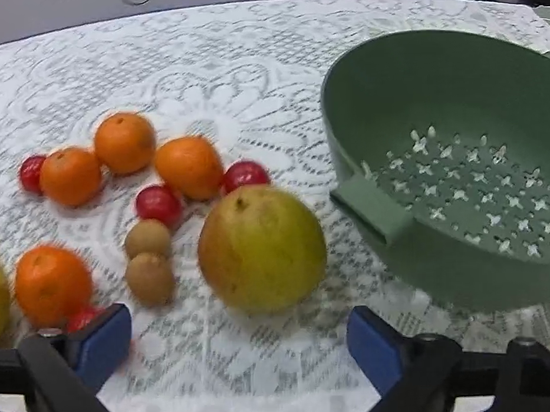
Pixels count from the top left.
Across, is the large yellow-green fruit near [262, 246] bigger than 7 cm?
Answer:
No.
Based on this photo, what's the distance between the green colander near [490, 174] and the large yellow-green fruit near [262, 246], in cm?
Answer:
~19.8 cm.
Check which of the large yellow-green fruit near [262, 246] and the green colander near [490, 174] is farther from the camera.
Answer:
The green colander.
